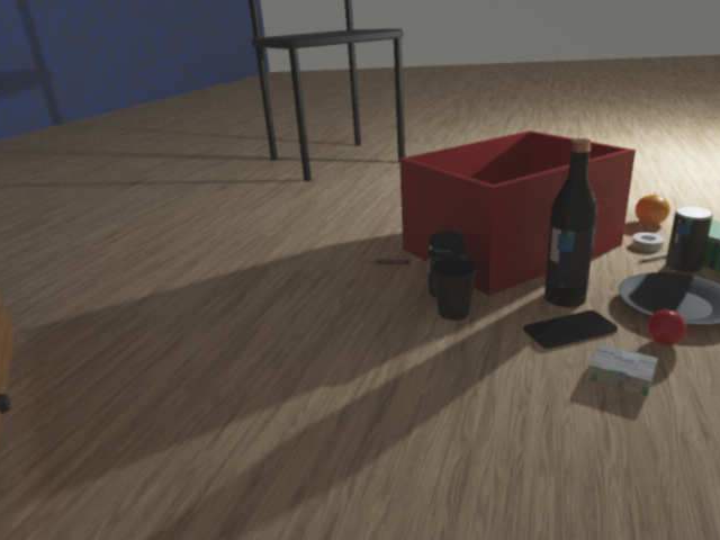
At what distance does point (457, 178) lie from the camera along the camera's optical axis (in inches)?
41.69

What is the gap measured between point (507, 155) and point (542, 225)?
34.3cm

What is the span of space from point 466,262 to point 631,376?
0.341 metres

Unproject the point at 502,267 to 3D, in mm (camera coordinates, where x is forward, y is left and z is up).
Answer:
(1063, -278, 6)

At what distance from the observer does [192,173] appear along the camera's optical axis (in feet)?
6.935

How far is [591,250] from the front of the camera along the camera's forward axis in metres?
0.974

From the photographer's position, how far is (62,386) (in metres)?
0.896

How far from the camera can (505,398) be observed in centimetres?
79.1

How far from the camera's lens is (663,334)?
856 mm

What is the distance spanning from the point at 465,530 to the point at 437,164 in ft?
2.786

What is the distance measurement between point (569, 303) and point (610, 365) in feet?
0.719

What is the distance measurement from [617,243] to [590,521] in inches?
31.08

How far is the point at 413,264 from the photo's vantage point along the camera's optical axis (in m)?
1.226

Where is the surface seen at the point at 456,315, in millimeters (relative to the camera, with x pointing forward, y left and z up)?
(991, -175, -82)

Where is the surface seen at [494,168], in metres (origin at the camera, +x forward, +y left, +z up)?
(1.353, -0.335, 0.253)

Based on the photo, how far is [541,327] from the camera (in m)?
0.939

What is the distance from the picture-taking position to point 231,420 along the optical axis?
0.791 metres

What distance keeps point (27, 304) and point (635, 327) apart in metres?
1.213
